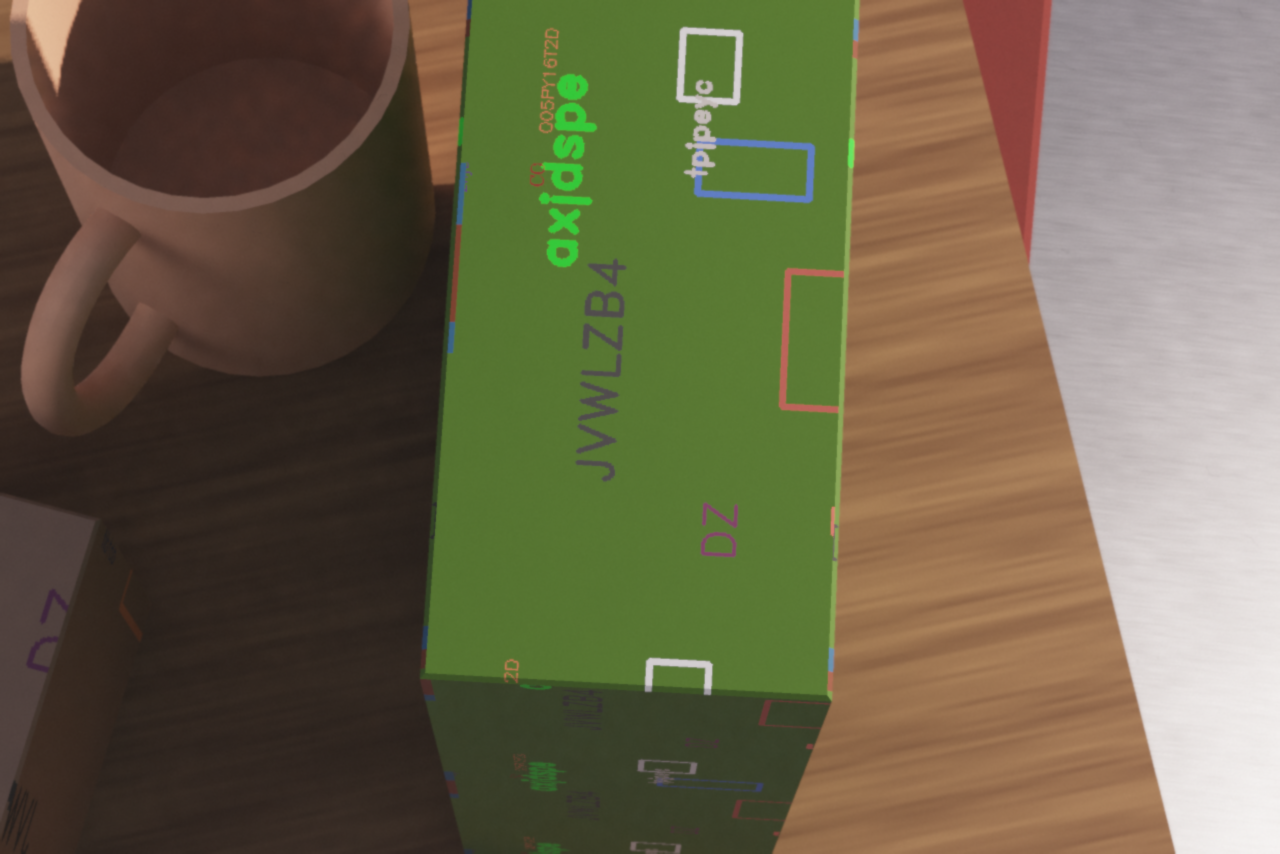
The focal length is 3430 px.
**is point <889, 271> more distant from the lens than point <611, 120>**
yep

**Could you work out the distance between point <754, 801> and the mug at <222, 136> (m)? Digits only.**
0.217

**Estimate depth: the mug at <222, 136>. I need it in m. Digits only.**
0.759

**In this picture, how far from the camera is point <754, 801> (m)? Digits only.**
0.630

**In the actual world, point <889, 271> is how far from point <354, 642> (m)? Digits only.**
0.143

**What's the camera's distance to point <233, 105> (m)? Digits only.**
0.761

**Who's farther from the camera here, point <1088, 23> or point <354, 642>?**
point <1088, 23>

**Using depth, how far is point <217, 266> from point <233, 105> (m)? Digits only.**
0.098

